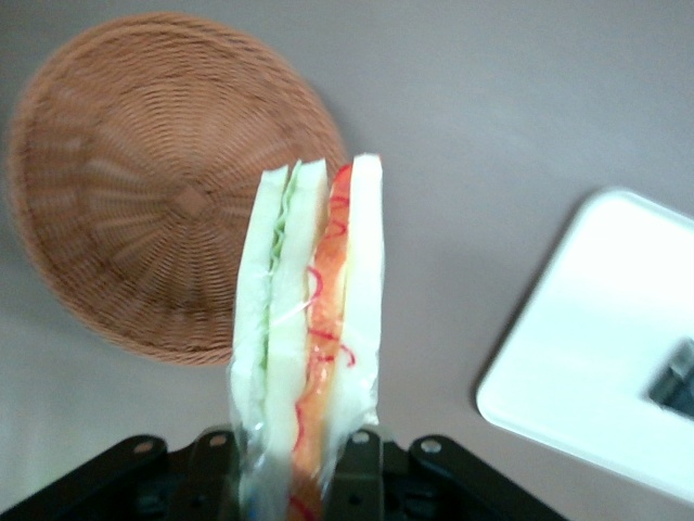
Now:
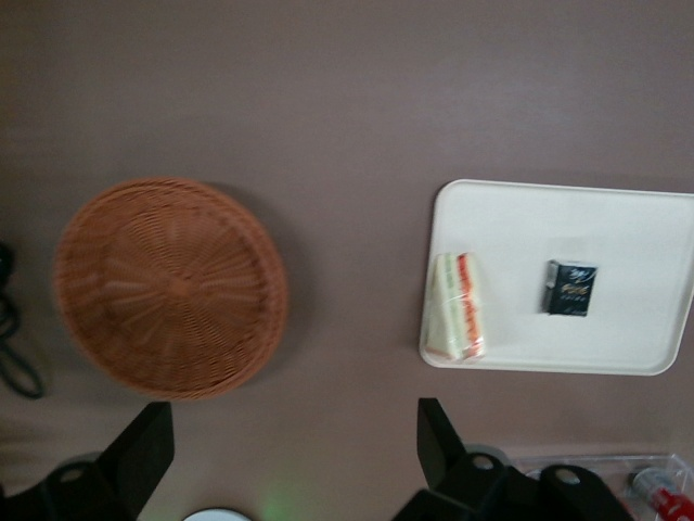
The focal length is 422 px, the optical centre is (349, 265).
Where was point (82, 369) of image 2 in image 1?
[19, 266]
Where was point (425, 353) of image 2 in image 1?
[479, 400]
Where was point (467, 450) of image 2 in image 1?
on the gripper
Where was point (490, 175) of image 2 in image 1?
[666, 201]
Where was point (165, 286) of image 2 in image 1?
[172, 192]
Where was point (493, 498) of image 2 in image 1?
on the gripper
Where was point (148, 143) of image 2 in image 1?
out of view
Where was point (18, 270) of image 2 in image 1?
out of view
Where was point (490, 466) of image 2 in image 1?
on the gripper
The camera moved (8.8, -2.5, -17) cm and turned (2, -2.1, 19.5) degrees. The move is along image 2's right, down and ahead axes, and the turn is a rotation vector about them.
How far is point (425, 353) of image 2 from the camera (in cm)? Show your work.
In image 1: (479, 400)
Lens distortion: small
Without the rotation = (479, 400) rotated by (-2, 2.1, -19.5) degrees = (539, 363)
Parallax in x = 539 - 425 = 114 px
Pixels from centre = 539 - 349 = 190 px
Depth = (focal length * move right - pixels from centre * move ahead) / parallax = (422 * 8.8 - 190 * (-17)) / 114 = (3713.6 - (-3230)) / 114 = 6943.6 / 114 = 60.9 cm
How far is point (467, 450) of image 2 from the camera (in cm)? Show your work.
In image 1: it moves with the camera, so can't triangulate
Estimated depth ~ 11.5 cm
